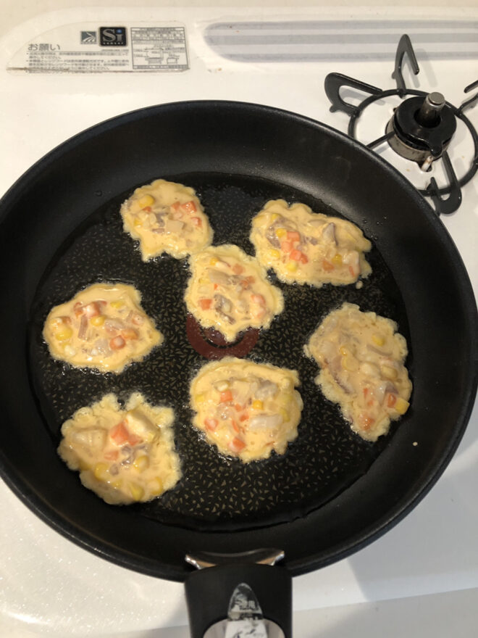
Comparing the batter at (362,368) with the warning label sticker, the nearer to the camera is the batter.
In this image, the depth of the burner cap is roughly 19.6 inches.
From the lens, the point at (205,504) is about 16.8 inches away.
The 3D distance between the warning label sticker at (105,50) and the point at (182,291) comes to 7.4 inches.
The camera sees the point at (225,488) at a depth of 17.0 inches.
